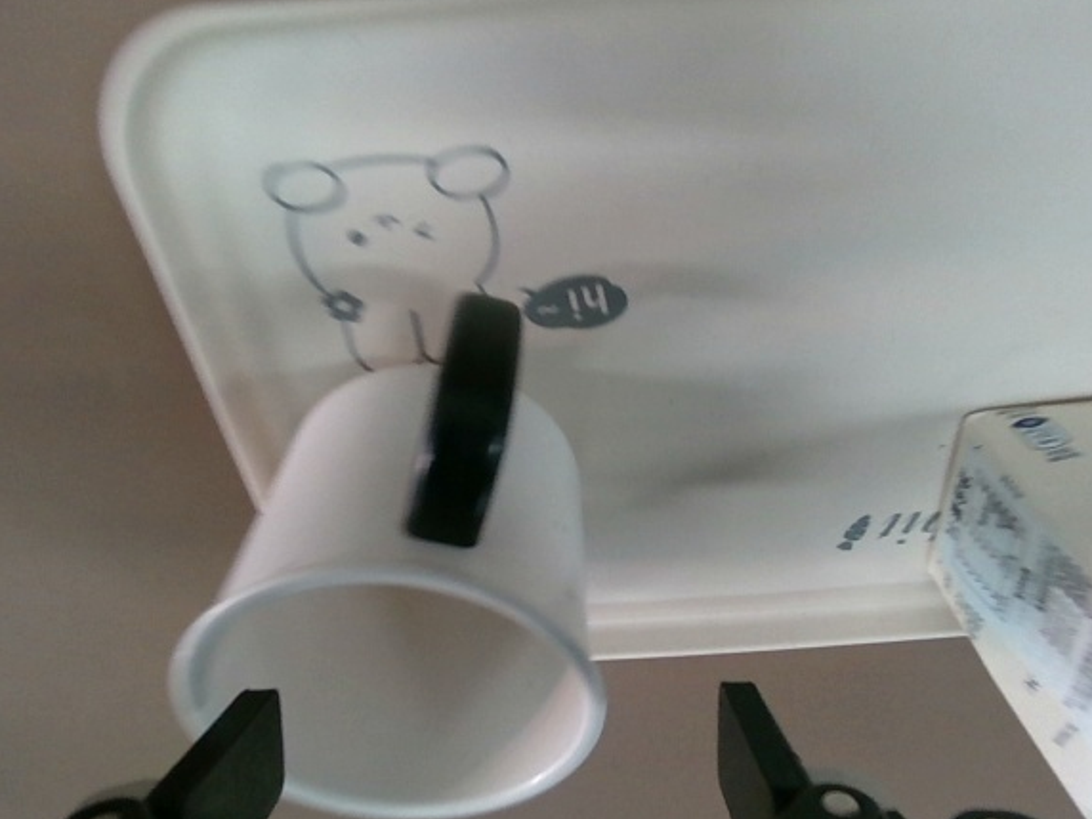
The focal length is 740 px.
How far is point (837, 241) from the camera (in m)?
0.191
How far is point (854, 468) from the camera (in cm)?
23.5
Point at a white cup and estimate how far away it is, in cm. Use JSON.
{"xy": [428, 667], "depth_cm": 21.7}
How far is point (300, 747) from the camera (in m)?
0.188
